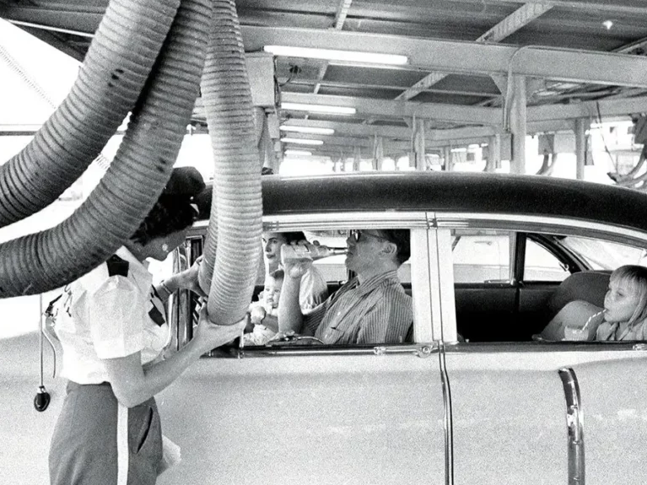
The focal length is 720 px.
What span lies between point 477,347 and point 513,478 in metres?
0.46

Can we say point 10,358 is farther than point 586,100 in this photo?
No

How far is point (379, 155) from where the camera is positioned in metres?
20.5

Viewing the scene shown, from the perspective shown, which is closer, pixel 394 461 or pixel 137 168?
pixel 137 168

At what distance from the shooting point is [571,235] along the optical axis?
108 inches

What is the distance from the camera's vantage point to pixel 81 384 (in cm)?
205

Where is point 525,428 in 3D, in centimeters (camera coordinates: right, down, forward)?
(68, 63, 239)

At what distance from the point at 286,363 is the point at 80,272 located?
1092 millimetres

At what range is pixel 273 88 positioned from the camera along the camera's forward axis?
7.84 m

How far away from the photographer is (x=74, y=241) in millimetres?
1458

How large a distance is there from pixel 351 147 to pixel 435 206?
23.5m

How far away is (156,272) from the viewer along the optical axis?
5.88 metres

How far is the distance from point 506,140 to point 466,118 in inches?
187

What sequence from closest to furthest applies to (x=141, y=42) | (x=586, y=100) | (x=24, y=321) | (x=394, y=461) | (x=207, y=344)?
(x=141, y=42) → (x=207, y=344) → (x=394, y=461) → (x=24, y=321) → (x=586, y=100)

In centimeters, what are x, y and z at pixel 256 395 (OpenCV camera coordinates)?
(-22, 51, 239)

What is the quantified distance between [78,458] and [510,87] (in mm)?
7898

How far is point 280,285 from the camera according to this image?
4020 millimetres

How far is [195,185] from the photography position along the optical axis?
7.07ft

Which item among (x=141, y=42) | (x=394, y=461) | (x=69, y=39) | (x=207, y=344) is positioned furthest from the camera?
(x=69, y=39)

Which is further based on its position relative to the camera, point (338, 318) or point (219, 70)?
point (338, 318)

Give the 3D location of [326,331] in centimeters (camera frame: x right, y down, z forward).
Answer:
(1, 38, 303)

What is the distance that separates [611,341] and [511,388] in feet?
1.94

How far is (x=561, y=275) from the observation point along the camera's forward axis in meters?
5.26
